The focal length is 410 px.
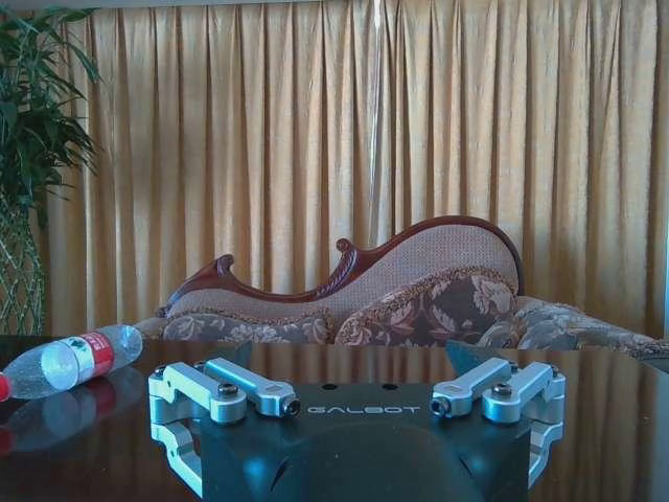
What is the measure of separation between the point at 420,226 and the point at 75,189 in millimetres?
2121

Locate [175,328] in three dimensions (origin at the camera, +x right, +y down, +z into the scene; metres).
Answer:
(-0.638, 0.310, 1.676)

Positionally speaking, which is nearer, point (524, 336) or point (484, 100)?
point (524, 336)

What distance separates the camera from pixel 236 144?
2460 mm

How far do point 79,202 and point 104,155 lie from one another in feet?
1.09

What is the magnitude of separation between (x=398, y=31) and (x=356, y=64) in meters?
0.31

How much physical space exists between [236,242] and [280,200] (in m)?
0.37

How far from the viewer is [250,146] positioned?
2.45m

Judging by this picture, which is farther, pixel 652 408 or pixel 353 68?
pixel 353 68

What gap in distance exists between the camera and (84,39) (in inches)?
97.46

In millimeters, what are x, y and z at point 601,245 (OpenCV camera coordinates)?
(1582, -49, 2370)

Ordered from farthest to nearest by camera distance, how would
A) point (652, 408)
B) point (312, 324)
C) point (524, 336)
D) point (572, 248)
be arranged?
1. point (572, 248)
2. point (312, 324)
3. point (524, 336)
4. point (652, 408)

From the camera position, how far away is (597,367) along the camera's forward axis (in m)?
0.60

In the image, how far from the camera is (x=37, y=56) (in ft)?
6.30

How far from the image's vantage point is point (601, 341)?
42.91 inches

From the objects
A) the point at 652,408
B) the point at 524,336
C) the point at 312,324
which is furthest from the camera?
the point at 312,324

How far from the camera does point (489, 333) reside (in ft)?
4.62

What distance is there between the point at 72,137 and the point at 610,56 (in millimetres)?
2932

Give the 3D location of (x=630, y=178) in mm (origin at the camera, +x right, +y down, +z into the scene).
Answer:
(1720, -432, 2323)

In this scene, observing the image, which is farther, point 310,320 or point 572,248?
point 572,248

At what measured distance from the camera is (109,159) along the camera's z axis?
2510 mm

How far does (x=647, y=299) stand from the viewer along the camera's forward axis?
2.31m

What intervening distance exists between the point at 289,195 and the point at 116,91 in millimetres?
1246
